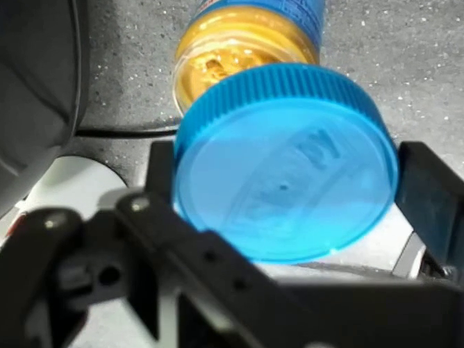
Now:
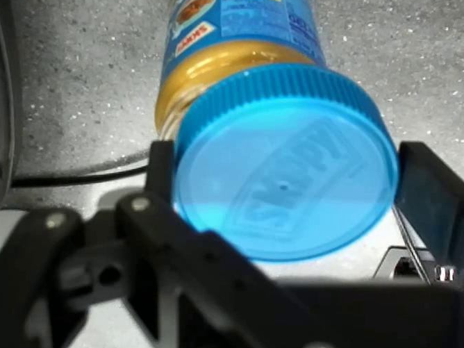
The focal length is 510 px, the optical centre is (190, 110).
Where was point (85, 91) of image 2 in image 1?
[140, 56]
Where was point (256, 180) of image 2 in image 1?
moved
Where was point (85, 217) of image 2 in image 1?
[137, 168]
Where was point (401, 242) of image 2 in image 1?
hidden
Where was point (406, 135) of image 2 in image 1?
[424, 118]
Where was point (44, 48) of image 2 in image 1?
[109, 18]
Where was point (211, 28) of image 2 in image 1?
out of view
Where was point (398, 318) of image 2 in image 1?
on the gripper
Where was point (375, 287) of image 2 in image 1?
on the gripper
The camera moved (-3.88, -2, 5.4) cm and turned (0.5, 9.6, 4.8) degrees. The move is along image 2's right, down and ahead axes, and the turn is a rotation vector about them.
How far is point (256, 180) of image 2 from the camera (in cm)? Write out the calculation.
In image 1: it moved, so can't triangulate
Depth by eye ≈ 16.0 cm
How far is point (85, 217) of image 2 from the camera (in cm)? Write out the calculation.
In image 1: (137, 168)
Lens distortion: small
With the camera's turn undone = (137, 168) rotated by (-0.5, -9.6, -4.8) degrees = (54, 182)
Disparity in y = 182 − 217 = -35 px
Pixels from centre = 182 − 110 = 72 px
Depth = (focal length × move down − pixels from centre × move ahead) ÷ disparity = (510 × (-2) − 72 × 5.4) ÷ (-35) = (-1020 − 388.8) ÷ (-35) = -1408.8 ÷ (-35) = 40.3 cm
